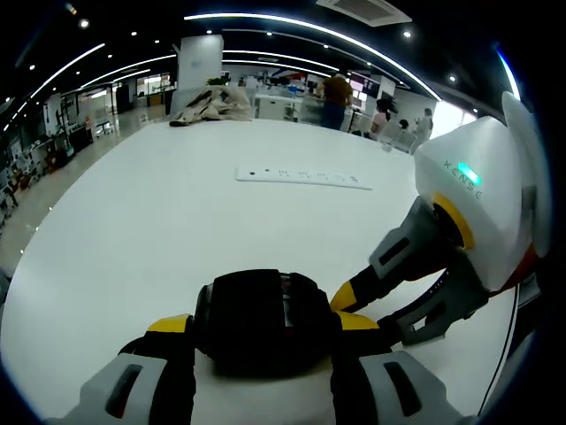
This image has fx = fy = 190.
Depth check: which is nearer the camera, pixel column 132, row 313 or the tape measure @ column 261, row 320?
tape measure @ column 261, row 320
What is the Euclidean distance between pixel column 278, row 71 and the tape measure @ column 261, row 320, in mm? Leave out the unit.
6565
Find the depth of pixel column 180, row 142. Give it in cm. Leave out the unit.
46.1
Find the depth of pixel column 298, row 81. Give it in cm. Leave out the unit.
449.9
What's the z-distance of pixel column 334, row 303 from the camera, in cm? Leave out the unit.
14.0
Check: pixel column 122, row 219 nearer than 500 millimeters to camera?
yep
